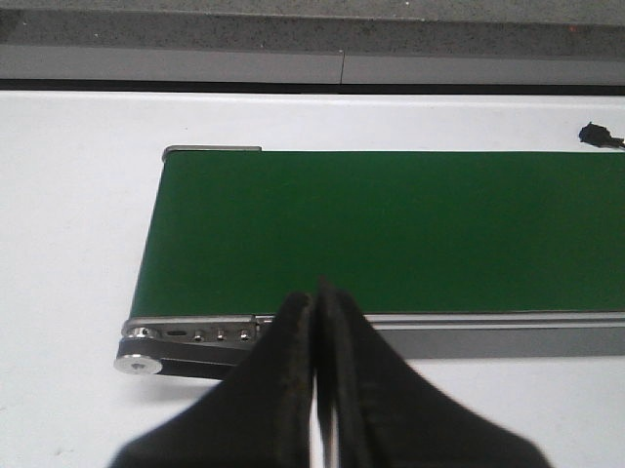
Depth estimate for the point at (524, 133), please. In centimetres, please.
53.9cm
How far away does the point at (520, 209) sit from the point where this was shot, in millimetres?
372mm
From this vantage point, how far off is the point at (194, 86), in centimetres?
55.8cm
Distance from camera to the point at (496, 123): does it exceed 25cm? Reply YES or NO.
YES
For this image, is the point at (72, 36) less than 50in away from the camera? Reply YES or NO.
YES
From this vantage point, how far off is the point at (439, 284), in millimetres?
324mm
